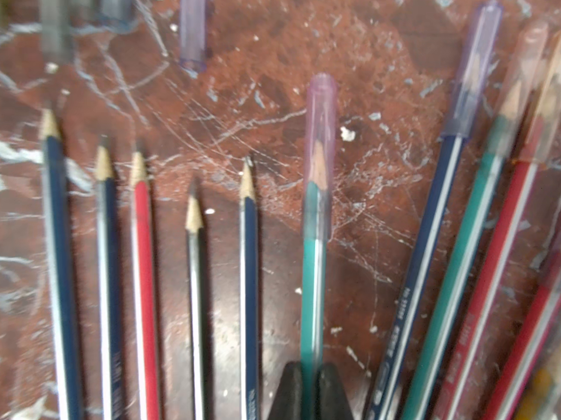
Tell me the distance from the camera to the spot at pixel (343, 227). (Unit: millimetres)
Approximately 114 millimetres.
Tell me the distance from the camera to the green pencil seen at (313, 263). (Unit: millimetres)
Approximately 89 millimetres.
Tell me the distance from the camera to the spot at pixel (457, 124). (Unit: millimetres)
Approximately 99 millimetres.
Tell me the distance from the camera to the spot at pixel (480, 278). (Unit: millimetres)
Approximately 100 millimetres.
